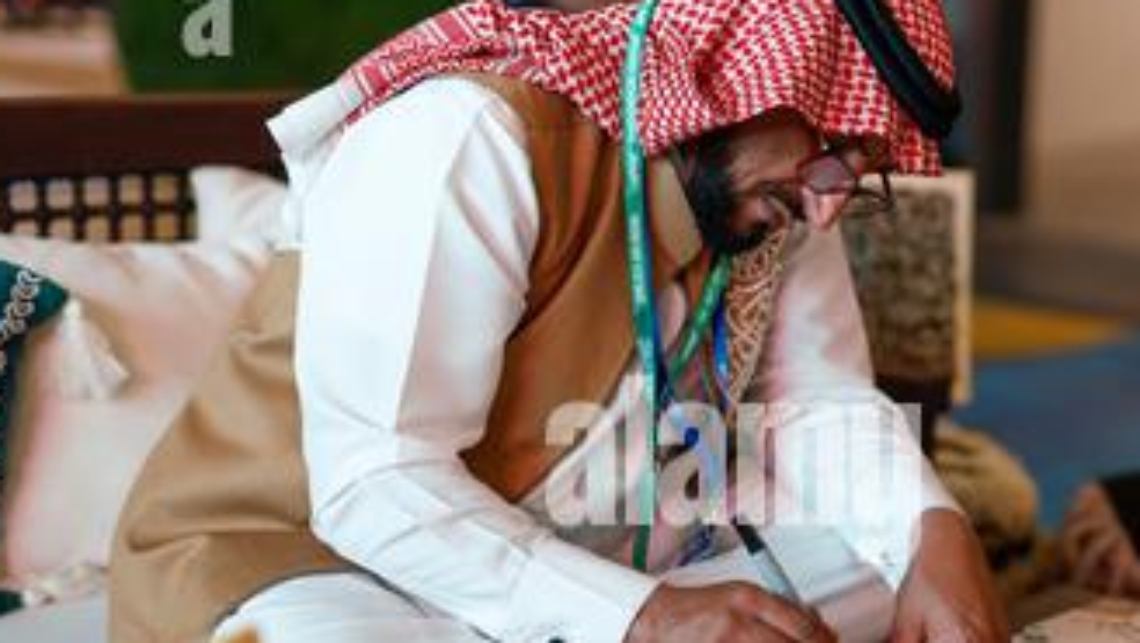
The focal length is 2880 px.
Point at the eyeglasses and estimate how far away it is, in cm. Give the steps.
Pixel: (832, 185)
Opposite edges: (759, 185), (891, 189)
Span in the image = sqrt((891 - 759)**2 + (189 - 185)**2) = 132 px
Real span ~ 10.6 cm
Distance from the camera = focal length * real span / span in the image = 2880 * 10.6 / 132 = 231.3 cm
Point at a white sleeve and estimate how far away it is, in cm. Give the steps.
Pixel: (436, 373)
Opposite edges: (380, 109), (491, 637)
Span in the image = sqrt((491 - 380)**2 + (637 - 109)**2) = 540 px
Real span ~ 42.0 cm
Distance from the camera = focal length * real span / span in the image = 2880 * 42.0 / 540 = 224.0 cm
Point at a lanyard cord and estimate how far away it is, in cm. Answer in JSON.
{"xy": [648, 297], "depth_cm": 236.5}
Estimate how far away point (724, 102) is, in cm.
225.9
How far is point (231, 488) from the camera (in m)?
2.38
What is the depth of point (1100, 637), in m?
2.40
